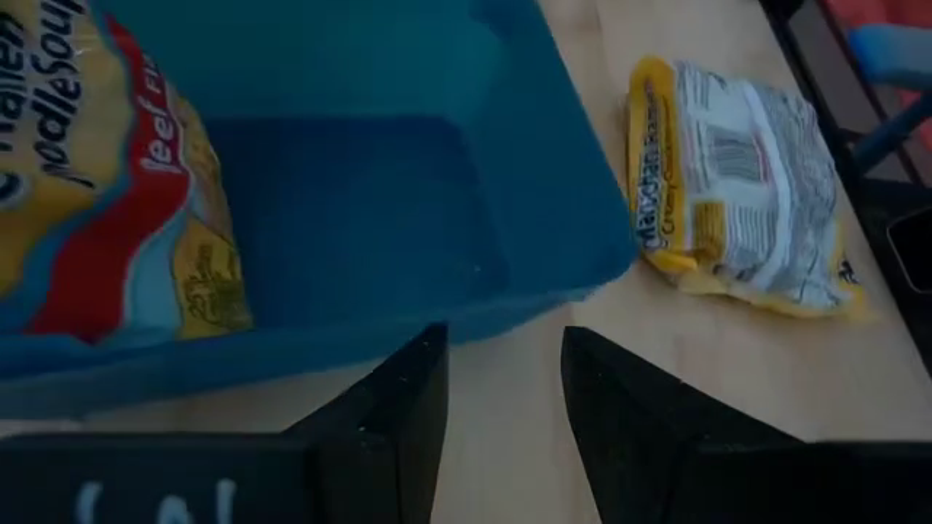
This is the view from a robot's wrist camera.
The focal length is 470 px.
With respect to the gripper tips, the lateral displacement of the blue tray located at (428, 208) is 1 inch to the left.
In the wrist camera image, pointing straight at the blue tray located at (428, 208) requires the gripper to move up.
Seen from the camera, the blue tray located at (428, 208) lies at a depth of 8 inches.
